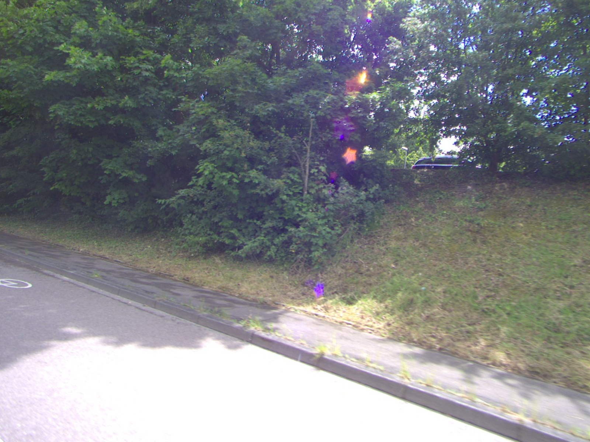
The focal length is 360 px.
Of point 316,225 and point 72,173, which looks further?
point 72,173

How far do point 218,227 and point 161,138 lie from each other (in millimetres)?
3515

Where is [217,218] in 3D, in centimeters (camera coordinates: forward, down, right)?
(909, -4, -189)

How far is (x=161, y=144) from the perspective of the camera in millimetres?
10501

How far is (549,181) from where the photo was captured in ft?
32.9

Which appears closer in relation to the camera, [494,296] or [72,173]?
[494,296]

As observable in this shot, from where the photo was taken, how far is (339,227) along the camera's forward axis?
30.1 feet

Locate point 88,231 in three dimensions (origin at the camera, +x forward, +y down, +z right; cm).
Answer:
(1293, 37, -701)

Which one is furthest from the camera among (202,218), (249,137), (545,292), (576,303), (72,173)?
(72,173)

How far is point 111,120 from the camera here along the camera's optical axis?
33.7 feet

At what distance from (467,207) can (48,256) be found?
1065 cm

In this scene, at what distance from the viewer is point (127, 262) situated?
366 inches

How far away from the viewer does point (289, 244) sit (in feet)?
29.2

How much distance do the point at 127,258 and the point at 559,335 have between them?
9291 mm

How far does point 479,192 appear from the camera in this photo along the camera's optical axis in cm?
1031

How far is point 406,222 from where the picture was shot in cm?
946

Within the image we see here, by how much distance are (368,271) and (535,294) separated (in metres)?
3.08

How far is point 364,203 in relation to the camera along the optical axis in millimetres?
9472

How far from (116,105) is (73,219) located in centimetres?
579

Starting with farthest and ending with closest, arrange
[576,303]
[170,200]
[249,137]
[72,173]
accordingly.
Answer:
[72,173]
[170,200]
[249,137]
[576,303]

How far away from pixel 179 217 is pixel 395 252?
21.7 feet

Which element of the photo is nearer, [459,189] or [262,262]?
[262,262]

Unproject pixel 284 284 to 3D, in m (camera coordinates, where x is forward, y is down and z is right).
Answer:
(7.69, 1.30, -0.20)
